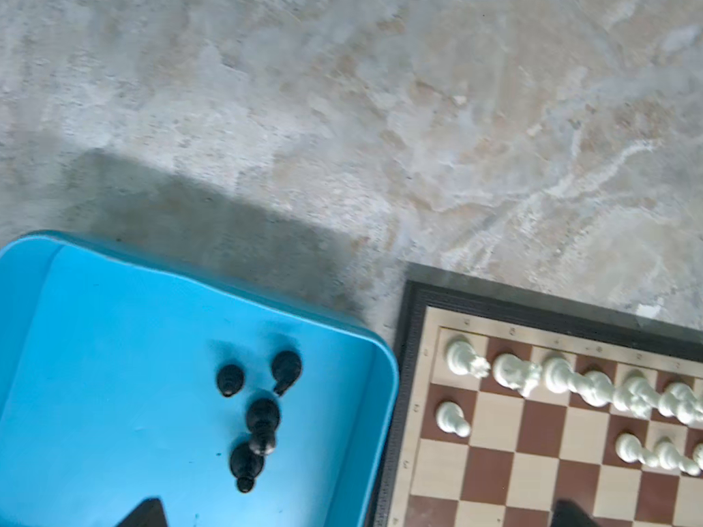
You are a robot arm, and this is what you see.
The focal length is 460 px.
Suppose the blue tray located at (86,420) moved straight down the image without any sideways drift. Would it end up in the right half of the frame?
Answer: no
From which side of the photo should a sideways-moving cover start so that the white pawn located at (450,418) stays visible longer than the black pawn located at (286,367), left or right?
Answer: left
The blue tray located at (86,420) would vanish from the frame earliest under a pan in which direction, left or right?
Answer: right
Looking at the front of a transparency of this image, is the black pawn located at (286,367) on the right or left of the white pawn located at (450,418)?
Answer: left
